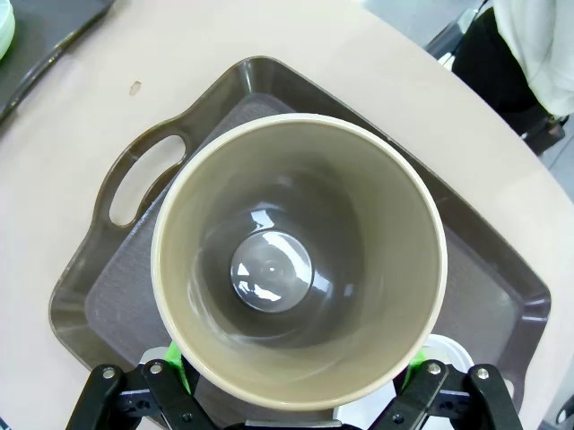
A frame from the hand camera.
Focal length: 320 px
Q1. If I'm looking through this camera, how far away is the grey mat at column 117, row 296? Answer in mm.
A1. Close to 228 millimeters.

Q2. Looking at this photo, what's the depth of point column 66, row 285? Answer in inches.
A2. Around 8.1 inches.

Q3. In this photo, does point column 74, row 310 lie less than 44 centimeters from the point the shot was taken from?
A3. Yep.

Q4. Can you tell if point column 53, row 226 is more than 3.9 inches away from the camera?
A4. Yep.

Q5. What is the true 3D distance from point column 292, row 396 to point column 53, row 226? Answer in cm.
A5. Somewhere around 25.9 centimeters.

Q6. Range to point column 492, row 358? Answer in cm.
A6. Roughly 25.7 centimeters.

